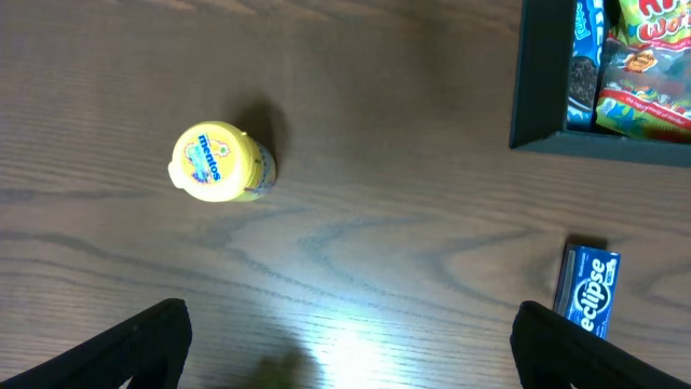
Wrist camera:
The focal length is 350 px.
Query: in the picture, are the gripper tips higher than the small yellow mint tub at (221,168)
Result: No.
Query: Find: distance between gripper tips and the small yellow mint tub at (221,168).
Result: 172 mm.
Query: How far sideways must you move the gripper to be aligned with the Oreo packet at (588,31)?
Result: 194 mm to the right or so.
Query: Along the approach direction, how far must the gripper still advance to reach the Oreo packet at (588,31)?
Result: 239 mm in the pointing direction.
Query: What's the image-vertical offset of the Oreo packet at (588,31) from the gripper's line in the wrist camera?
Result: 67 mm up.
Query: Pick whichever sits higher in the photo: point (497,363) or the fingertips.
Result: In the photo, the fingertips appear higher than point (497,363).
